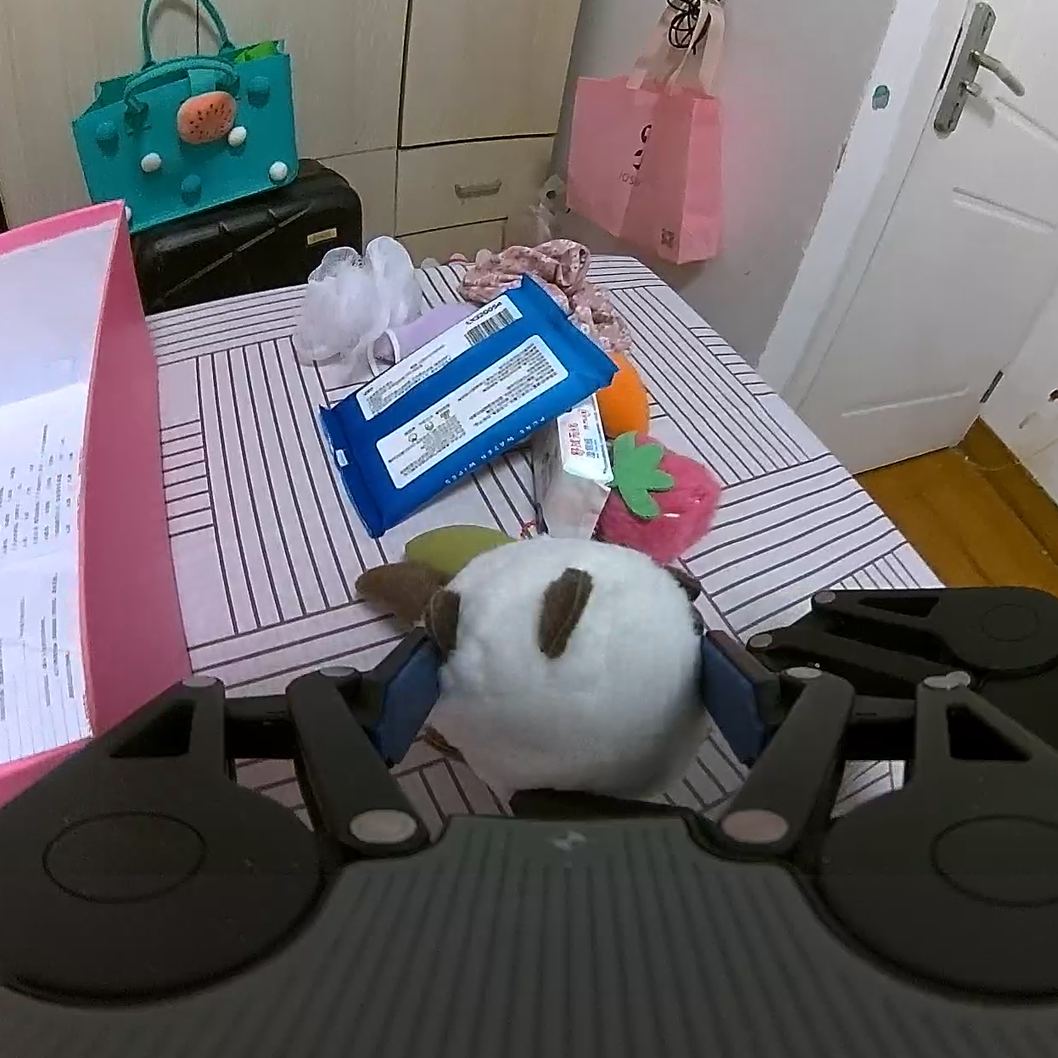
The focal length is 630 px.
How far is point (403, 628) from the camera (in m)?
0.24
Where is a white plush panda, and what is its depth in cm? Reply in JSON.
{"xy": [568, 641], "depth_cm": 13.6}
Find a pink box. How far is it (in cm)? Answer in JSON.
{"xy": [125, 480], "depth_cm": 18.6}
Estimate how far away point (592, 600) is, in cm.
14.1
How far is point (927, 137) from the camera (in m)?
0.67
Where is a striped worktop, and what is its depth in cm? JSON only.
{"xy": [262, 446], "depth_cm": 29.1}
